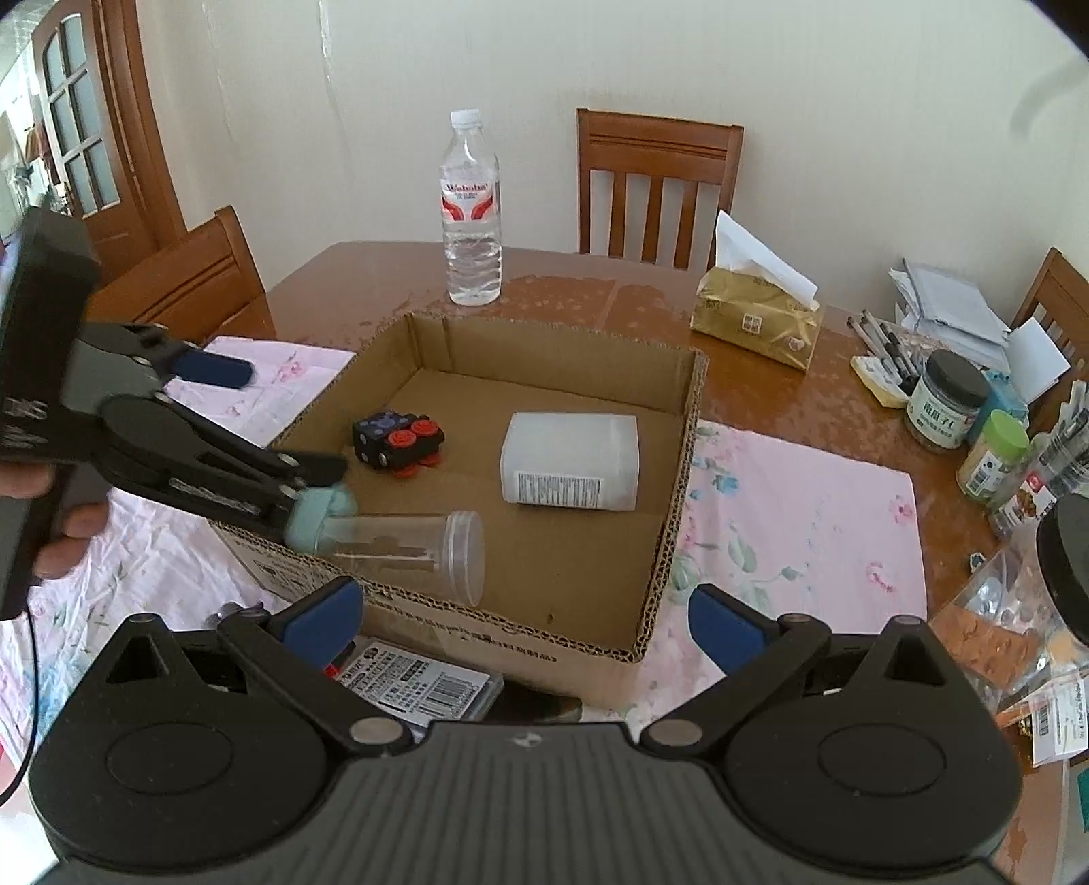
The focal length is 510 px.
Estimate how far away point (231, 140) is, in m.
1.292
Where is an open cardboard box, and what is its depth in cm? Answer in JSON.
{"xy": [684, 476], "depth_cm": 26.6}
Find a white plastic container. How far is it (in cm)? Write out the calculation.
Location: (572, 459)
Edge pixels: (501, 456), (639, 463)
Size in the image = sqrt((639 - 501)^2 + (463 - 456)^2) = 138 px
Real size ≈ 8.3 cm
Distance = focal length * real size / size in the image = 510 * 8.3 / 138 = 30.7 cm
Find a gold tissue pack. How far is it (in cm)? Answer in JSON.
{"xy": [756, 319], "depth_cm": 44.9}
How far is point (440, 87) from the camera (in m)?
1.043
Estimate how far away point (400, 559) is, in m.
0.257
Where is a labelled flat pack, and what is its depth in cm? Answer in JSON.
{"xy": [415, 681], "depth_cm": 24.3}
